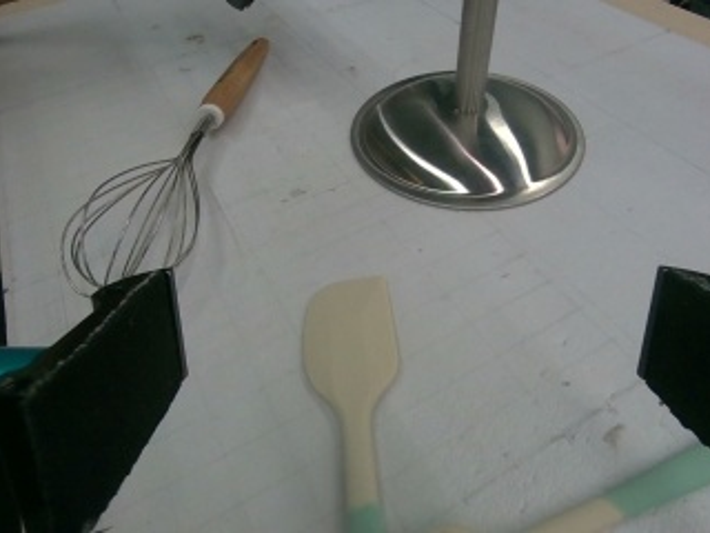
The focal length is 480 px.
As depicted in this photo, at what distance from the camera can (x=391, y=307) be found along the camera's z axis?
0.228 meters

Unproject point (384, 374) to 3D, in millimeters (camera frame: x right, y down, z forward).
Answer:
(13, 46, 205)

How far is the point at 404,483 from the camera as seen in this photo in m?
0.177

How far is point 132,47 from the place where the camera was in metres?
0.423

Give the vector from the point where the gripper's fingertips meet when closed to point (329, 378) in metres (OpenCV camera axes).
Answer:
(-0.021, 0.041, 0.094)

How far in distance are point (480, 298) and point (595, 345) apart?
53 millimetres

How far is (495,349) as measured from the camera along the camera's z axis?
0.211 meters

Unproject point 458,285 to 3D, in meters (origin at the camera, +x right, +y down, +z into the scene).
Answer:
(0.050, 0.009, 0.234)

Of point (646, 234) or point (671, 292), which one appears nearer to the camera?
point (671, 292)

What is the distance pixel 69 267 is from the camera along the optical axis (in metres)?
0.259

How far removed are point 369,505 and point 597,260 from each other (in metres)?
0.160

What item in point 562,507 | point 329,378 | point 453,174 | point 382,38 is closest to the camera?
point 562,507

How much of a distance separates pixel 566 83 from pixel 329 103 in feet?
0.564

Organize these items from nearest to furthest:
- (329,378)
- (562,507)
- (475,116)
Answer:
1. (562,507)
2. (329,378)
3. (475,116)

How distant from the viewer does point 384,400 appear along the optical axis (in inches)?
7.80

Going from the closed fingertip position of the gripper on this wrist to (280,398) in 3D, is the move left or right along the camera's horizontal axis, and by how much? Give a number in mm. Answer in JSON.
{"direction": "left", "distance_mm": 41}

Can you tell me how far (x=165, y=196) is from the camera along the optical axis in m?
0.291

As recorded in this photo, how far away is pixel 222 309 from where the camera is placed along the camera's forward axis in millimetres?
234

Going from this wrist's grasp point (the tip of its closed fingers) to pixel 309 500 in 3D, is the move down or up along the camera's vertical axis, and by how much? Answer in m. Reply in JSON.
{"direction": "down", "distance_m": 0.079}

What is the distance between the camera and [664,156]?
0.285 meters

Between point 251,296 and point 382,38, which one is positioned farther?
point 382,38

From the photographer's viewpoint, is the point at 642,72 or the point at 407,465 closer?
the point at 407,465

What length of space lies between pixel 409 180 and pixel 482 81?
0.077 m

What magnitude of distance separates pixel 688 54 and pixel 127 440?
0.448 meters

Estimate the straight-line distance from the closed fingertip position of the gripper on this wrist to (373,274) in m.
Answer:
0.130

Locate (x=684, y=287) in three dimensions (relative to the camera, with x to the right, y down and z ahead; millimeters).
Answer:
(55, 3, 79)

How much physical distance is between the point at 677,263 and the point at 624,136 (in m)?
0.105
